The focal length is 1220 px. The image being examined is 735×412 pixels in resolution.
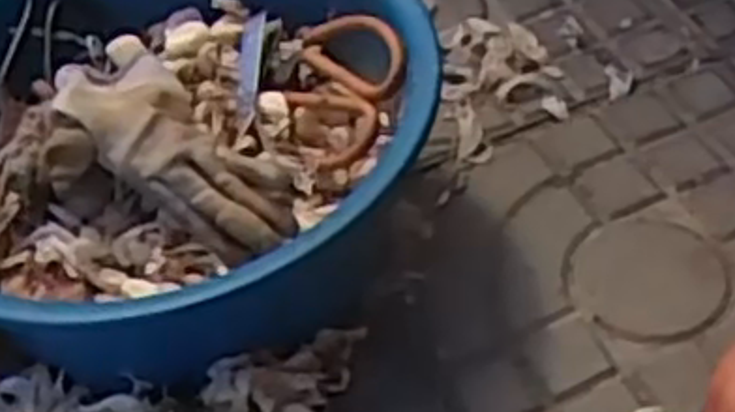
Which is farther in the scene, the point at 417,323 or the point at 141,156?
the point at 417,323

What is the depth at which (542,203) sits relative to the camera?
77.2 centimetres

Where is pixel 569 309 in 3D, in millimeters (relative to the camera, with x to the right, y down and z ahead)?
(119, 61, 721)

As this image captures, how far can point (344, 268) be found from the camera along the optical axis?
73.8 cm

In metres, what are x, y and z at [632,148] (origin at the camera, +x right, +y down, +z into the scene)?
(0.172, -0.037, 0.791)

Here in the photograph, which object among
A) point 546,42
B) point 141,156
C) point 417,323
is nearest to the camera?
point 141,156

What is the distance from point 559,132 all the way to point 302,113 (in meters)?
0.178

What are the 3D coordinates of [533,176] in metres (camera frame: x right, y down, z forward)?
(0.107, -0.019, 0.786)

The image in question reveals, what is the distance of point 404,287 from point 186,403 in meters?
0.148

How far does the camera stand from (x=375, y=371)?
2.334 feet

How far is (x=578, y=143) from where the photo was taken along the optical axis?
0.799 m

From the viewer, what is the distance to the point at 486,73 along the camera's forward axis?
32.93 inches

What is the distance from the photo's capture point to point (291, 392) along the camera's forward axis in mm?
684

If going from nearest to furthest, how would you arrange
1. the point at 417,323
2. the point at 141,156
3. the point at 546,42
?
1. the point at 141,156
2. the point at 417,323
3. the point at 546,42

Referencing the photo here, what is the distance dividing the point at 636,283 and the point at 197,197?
262mm

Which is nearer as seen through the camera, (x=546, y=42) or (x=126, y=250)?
(x=126, y=250)

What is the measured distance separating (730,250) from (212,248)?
12.14 inches

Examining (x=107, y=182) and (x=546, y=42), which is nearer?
(x=107, y=182)

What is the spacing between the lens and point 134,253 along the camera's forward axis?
2.247 feet

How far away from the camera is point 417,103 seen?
2.173 feet

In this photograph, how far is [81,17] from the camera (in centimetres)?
80.1

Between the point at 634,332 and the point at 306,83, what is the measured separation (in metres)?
0.251

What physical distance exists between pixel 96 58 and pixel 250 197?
8.31 inches
